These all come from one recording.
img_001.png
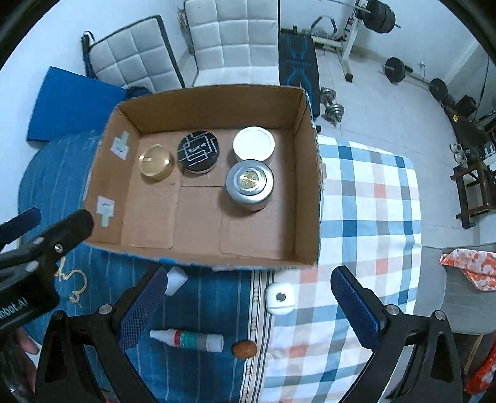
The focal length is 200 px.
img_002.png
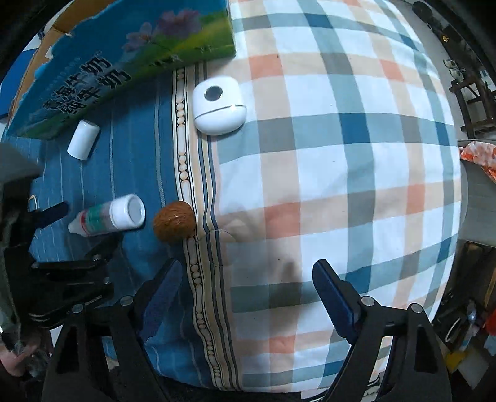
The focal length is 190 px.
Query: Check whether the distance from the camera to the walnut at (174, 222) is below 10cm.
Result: no
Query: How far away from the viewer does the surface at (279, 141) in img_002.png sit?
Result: about 15.5cm
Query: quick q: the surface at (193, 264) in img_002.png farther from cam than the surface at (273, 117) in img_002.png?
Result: yes
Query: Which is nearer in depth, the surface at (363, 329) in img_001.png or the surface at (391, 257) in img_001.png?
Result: the surface at (363, 329) in img_001.png
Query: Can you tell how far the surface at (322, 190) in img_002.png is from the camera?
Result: about 15.5cm
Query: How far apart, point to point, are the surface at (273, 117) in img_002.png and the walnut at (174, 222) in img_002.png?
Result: about 12.3cm
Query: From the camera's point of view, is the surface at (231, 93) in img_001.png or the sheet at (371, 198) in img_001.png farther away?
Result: the sheet at (371, 198) in img_001.png
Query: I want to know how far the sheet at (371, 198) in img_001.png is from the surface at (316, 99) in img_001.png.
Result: about 105.7cm
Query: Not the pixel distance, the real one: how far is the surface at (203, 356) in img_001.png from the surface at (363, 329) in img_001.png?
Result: about 32.8cm
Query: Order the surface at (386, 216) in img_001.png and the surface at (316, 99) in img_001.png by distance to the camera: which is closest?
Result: the surface at (386, 216) in img_001.png
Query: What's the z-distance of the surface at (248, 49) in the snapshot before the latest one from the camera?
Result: about 72.4cm
